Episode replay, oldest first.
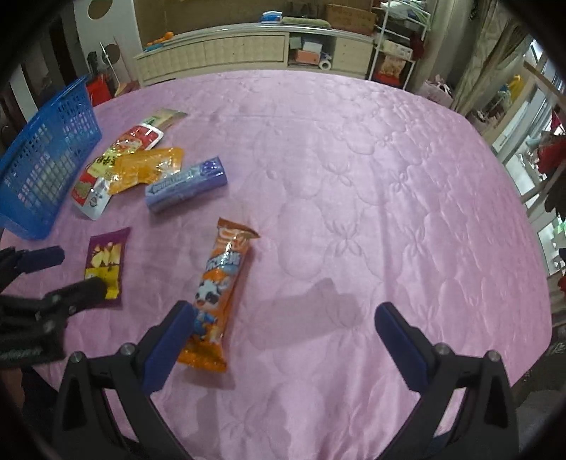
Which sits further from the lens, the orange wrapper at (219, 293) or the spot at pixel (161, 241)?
the spot at pixel (161, 241)
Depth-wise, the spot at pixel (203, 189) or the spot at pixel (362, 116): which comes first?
the spot at pixel (203, 189)
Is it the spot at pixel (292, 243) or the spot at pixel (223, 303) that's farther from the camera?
the spot at pixel (292, 243)
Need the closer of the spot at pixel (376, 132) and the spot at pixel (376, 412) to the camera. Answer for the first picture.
the spot at pixel (376, 412)
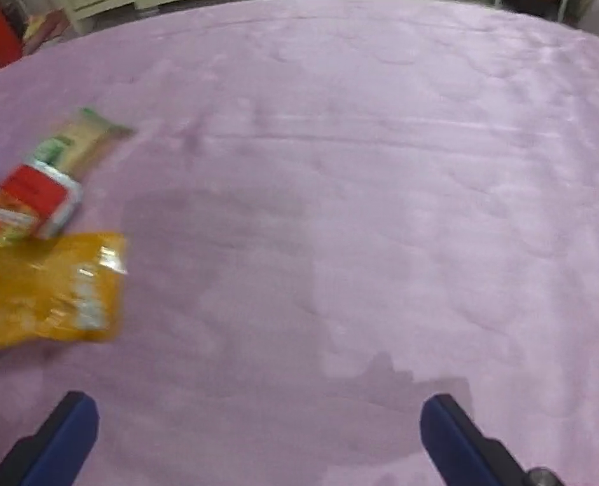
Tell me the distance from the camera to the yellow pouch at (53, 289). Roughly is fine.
169 mm
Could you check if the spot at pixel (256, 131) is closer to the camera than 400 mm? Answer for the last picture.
yes
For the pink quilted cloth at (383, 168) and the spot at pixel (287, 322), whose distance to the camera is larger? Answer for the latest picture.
the pink quilted cloth at (383, 168)
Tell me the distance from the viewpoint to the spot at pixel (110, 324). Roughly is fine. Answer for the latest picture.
165 mm
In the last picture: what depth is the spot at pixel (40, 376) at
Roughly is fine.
152 mm
